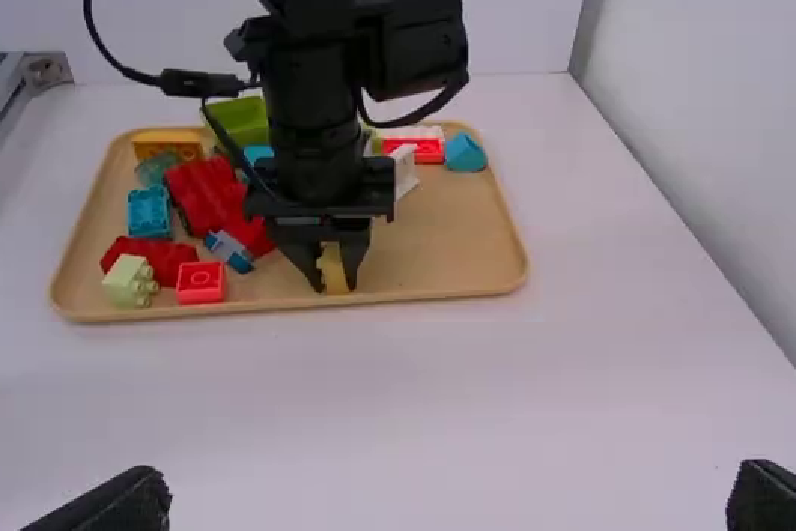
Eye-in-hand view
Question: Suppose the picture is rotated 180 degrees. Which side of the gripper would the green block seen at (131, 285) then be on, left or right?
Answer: right

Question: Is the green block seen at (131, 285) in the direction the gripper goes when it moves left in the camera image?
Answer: yes

